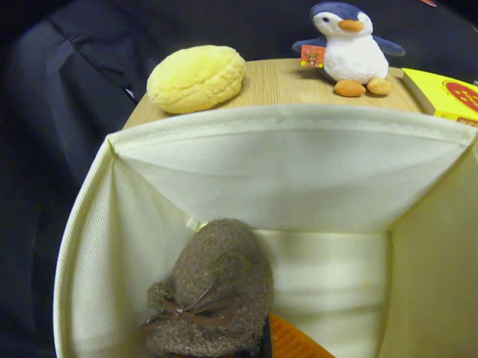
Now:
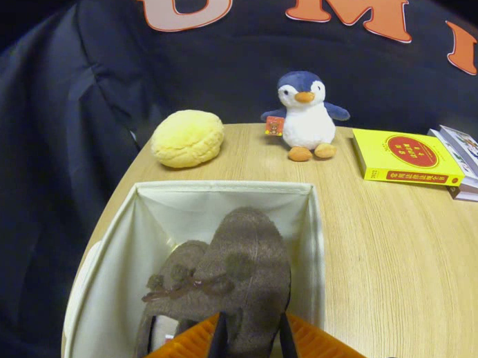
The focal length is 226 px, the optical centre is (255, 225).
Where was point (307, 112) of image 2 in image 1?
[354, 43]
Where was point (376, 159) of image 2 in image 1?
[441, 102]
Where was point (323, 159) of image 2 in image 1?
[378, 96]
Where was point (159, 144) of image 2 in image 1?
[158, 86]
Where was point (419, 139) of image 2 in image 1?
[473, 89]
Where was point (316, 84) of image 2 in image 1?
[361, 15]
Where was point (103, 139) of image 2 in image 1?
[95, 103]
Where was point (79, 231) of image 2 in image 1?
hidden
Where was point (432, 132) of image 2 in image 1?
out of view
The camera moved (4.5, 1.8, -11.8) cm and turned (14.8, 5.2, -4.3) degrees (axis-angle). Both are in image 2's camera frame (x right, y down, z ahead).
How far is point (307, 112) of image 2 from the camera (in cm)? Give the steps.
Same point in image 1: (354, 43)
Lens distortion: too large to triangulate
Depth by eye ≈ 41.2 cm
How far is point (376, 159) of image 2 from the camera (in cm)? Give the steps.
Same point in image 1: (441, 102)
Lens distortion: too large to triangulate
Depth by eye ≈ 42.3 cm
